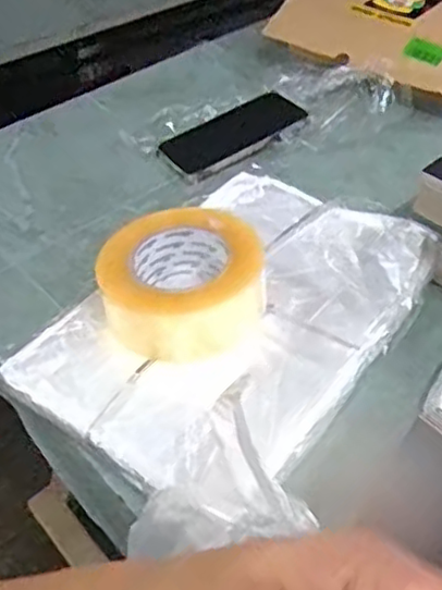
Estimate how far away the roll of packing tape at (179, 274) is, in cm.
56.7
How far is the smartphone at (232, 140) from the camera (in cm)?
77.1
